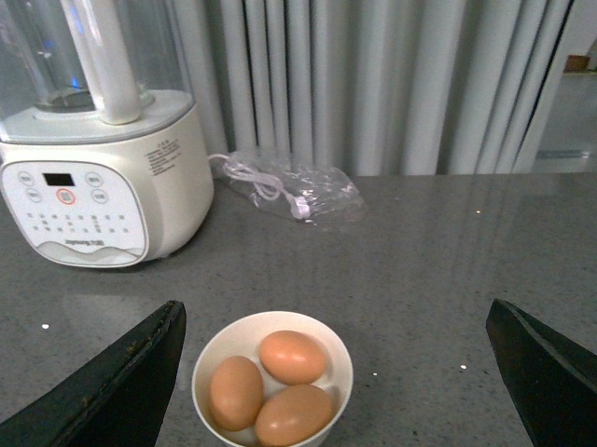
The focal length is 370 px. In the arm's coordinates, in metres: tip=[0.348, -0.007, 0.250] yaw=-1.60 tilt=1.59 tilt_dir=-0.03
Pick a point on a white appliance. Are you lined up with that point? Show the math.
White appliance: at (106, 183)
Going straight down, the gripper lands: below the image
Error right in the image ≈ -0.205 m
Error up in the image ≈ 0.267 m
Image right, in the arm's axes = (cos(yaw), sin(yaw)) = (cos(-1.60), sin(-1.60)) = (-0.029, -1.000)
Image up, in the arm's axes = (-sin(yaw), cos(yaw)) = (1.000, -0.029)
Move = error right × image right + error up × image up = -0.205 × (-0.029, -1.000) + 0.267 × (1.000, -0.029) = (0.273, 0.197) m
New position = tip + move = (0.348, -0.007) + (0.273, 0.197) = (0.621, 0.190) m
Length of the move = √(0.273² + 0.197²) = 0.337 m
Lined up (within 0.02 m)? 0.337 ≥ 0.02, so no
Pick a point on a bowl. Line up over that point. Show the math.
Bowl: at (239, 339)
Going straight down, the gripper lands: below the image
Error right in the image ≈ -0.066 m
Error up in the image ≈ 0.151 m
Image right, in the arm's axes = (cos(yaw), sin(yaw)) = (cos(-1.60), sin(-1.60)) = (-0.029, -1.000)
Image up, in the arm's axes = (-sin(yaw), cos(yaw)) = (1.000, -0.029)
Move = error right × image right + error up × image up = -0.066 × (-0.029, -1.000) + 0.151 × (1.000, -0.029) = (0.153, 0.062) m
New position = tip + move = (0.348, -0.007) + (0.153, 0.062) = (0.501, 0.055) m
Length of the move = √(0.153² + 0.062²) = 0.165 m
Lined up already (within 0.02 m)? 0.165 ≥ 0.02, so no
